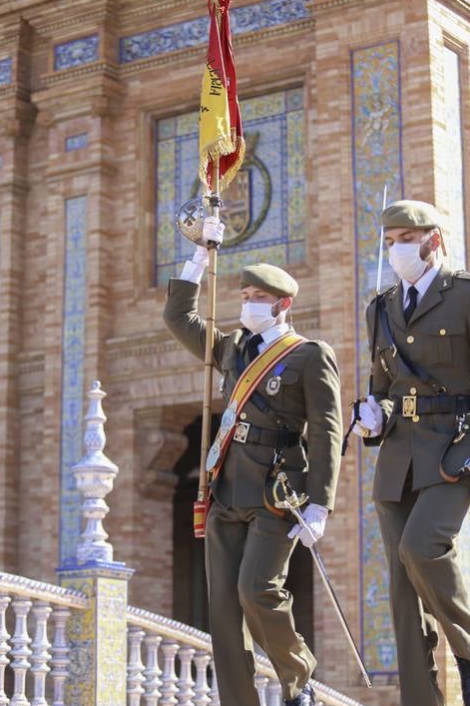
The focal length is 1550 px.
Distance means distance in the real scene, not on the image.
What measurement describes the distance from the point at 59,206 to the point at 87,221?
17.8 inches

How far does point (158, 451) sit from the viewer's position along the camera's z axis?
15503 millimetres

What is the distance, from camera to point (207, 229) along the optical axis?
635 centimetres

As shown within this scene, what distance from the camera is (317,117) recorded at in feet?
48.0

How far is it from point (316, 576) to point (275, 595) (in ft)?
27.5

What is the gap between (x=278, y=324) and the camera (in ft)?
20.2

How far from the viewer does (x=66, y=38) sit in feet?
54.3

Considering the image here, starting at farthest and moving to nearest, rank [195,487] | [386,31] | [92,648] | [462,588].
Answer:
[195,487] > [386,31] > [92,648] > [462,588]

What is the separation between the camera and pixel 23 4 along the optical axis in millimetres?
16637

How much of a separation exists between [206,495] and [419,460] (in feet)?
3.57

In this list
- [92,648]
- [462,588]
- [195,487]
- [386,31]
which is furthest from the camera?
[195,487]

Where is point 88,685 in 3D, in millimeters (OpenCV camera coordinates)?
(-997, 2259, 10493)

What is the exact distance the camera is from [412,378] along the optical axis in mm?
5460

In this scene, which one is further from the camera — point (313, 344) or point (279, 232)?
point (279, 232)

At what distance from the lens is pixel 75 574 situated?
1087cm

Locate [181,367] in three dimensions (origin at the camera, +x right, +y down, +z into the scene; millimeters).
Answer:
(-535, 149, 15338)

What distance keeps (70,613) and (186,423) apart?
206 inches

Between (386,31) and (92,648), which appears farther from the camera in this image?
(386,31)

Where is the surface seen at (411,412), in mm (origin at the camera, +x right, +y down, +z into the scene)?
(619, 210, 5432)

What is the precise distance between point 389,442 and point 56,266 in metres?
11.0

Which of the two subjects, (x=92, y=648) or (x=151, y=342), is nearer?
(x=92, y=648)

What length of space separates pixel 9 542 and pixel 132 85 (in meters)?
4.93

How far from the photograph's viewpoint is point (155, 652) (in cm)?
1137
